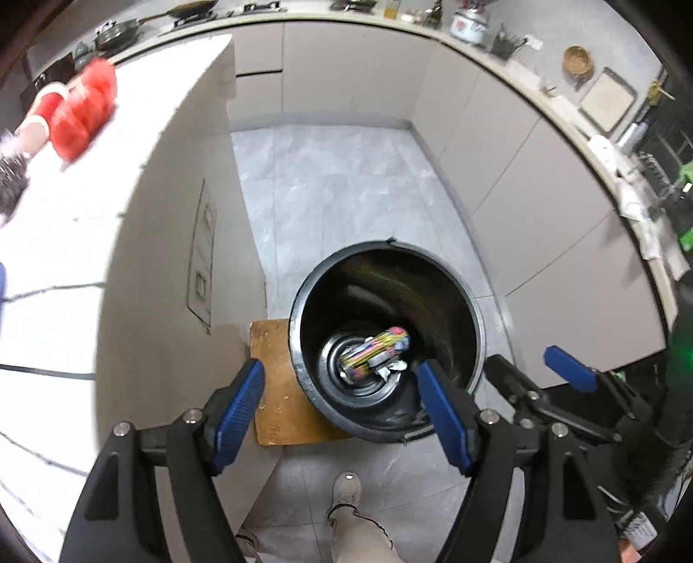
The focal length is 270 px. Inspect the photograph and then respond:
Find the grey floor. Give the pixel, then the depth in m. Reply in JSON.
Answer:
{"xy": [338, 207], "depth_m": 1.225}

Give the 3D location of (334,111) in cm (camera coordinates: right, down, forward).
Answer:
(-2.8, -118.5, 141.0)

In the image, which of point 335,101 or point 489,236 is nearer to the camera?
point 489,236

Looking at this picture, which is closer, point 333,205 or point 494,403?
point 494,403

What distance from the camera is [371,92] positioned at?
1292 millimetres

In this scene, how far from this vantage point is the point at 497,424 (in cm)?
6.4

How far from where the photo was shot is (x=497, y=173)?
92.0 cm

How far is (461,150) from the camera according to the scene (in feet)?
3.666

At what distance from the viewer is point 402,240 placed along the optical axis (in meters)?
1.181

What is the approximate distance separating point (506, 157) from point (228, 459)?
1.231 meters

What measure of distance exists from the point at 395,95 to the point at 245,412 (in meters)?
1.849

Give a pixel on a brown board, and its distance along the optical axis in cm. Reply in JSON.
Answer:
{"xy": [277, 385], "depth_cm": 48.9}

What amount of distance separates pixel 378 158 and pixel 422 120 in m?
0.435

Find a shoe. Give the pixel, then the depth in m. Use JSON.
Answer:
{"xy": [346, 489], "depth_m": 0.737}

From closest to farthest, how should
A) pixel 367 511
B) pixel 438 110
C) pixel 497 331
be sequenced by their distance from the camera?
pixel 367 511 < pixel 497 331 < pixel 438 110

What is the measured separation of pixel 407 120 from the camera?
4.988 feet

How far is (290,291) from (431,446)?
2.681 feet

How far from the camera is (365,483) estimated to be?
75.6cm

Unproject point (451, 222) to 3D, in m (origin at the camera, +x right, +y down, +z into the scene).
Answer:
(0.599, -0.380, 1.273)

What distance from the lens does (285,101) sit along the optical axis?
128.5cm
